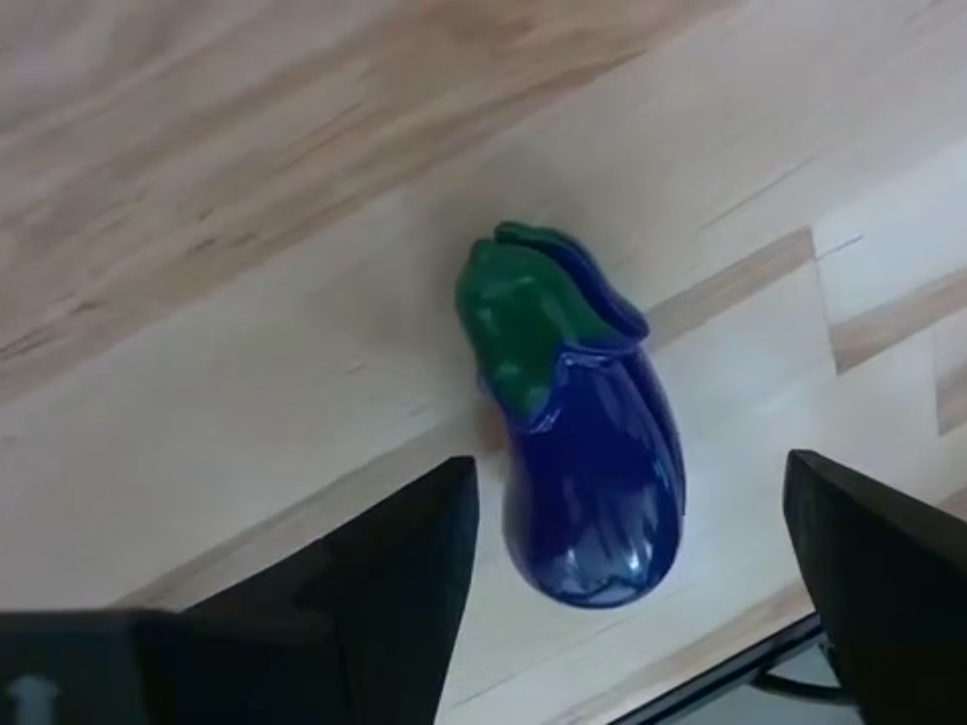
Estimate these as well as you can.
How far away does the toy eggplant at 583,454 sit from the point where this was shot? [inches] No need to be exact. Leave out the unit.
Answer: 4
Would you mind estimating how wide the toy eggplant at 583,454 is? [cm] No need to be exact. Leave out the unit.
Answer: 3
